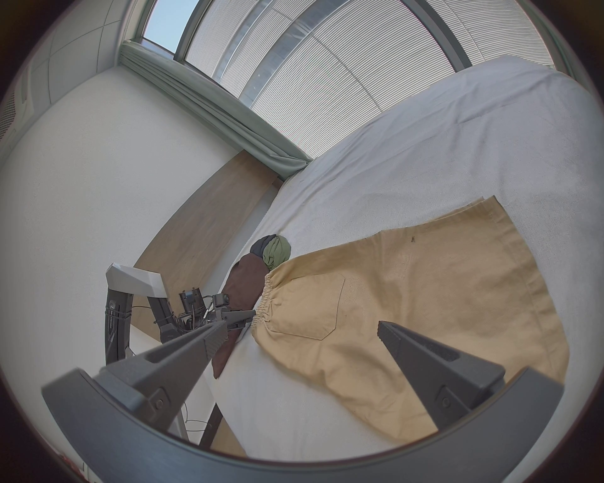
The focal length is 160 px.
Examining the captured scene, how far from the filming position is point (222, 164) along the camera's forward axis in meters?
1.157

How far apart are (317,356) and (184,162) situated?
1.385 metres

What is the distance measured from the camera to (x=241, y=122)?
1.038 metres

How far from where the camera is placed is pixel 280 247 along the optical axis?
0.533 metres

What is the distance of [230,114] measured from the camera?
3.302ft

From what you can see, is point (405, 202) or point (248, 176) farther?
point (248, 176)

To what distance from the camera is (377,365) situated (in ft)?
0.475

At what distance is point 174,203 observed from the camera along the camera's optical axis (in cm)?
87.3

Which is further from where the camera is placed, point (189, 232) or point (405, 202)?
point (189, 232)

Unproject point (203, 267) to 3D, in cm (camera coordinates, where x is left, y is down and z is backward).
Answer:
(57.7, 14.7, -87.1)

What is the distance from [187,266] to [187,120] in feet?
4.134

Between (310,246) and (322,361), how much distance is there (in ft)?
0.971

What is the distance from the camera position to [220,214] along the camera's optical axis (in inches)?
40.18

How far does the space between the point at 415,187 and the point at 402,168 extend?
99 mm

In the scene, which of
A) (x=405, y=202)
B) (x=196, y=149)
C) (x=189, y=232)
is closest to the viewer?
(x=405, y=202)

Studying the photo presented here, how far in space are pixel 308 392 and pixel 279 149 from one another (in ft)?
4.582

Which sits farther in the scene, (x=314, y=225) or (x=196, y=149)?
(x=196, y=149)

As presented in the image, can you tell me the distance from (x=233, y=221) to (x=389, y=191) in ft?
3.254

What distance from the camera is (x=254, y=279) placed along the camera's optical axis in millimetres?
516

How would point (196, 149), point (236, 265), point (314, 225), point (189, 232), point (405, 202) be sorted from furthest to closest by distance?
1. point (196, 149)
2. point (189, 232)
3. point (236, 265)
4. point (314, 225)
5. point (405, 202)

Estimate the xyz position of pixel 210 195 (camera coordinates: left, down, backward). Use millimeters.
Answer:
(623, -320, -1009)

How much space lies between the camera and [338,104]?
900mm

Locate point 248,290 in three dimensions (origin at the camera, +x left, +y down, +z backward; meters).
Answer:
(0.164, 0.151, -0.488)
